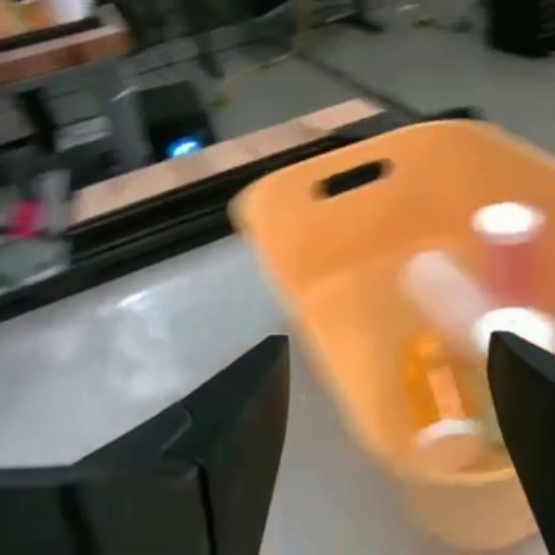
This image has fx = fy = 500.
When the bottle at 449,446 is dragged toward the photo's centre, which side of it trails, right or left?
right
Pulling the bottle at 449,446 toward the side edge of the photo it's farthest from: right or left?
left
